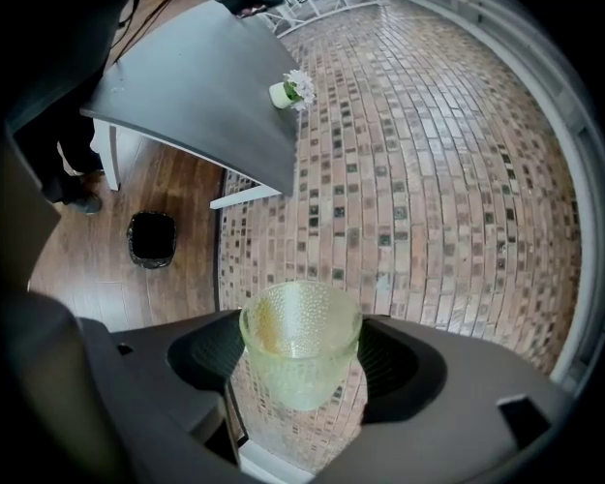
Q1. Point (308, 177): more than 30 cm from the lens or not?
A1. Yes

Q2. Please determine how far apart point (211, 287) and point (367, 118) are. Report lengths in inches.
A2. 59 in

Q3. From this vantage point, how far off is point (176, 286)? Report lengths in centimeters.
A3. 81 cm

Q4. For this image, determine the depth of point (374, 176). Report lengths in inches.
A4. 21 in

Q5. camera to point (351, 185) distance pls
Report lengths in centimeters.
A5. 57 cm

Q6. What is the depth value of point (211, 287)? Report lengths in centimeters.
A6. 104 cm

